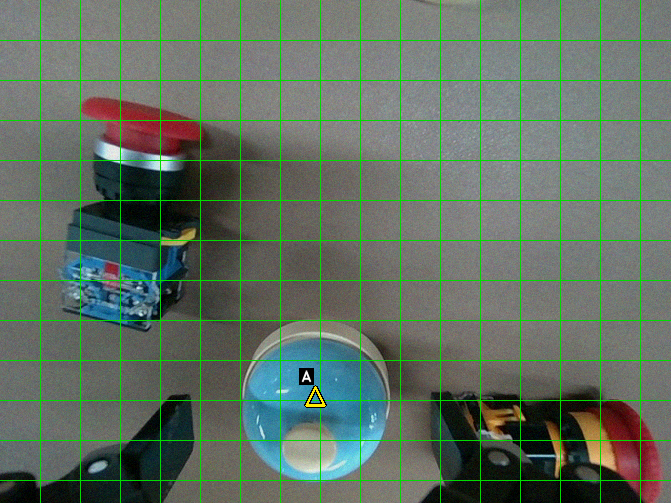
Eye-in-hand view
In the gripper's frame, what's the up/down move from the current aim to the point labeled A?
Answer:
9mm up
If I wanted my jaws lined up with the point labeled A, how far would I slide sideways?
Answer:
3mm right
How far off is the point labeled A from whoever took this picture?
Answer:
149mm
